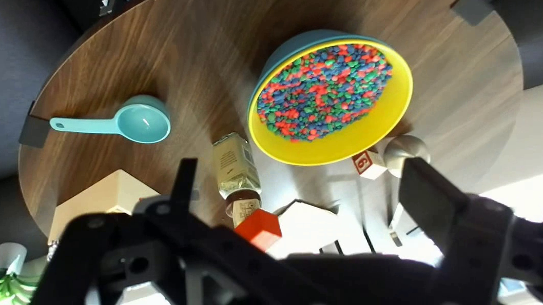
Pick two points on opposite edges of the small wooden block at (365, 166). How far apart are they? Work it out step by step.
Actual size ~ 4.0 cm
Edges: (357, 171), (381, 159)
Size in pixels = sqrt((381 - 357)**2 + (171 - 159)**2) = 27 px
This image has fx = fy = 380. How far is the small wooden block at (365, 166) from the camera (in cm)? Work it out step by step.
Distance = focal length * actual size / size in pixels = 380 * 4.0 / 27 = 56.3 cm
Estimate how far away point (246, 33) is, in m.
0.405
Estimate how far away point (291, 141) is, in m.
0.461
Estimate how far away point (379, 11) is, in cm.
40.5
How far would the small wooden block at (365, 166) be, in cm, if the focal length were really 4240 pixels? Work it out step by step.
Distance = focal length * actual size / size in pixels = 4240 * 4.0 / 27 = 628.1 cm
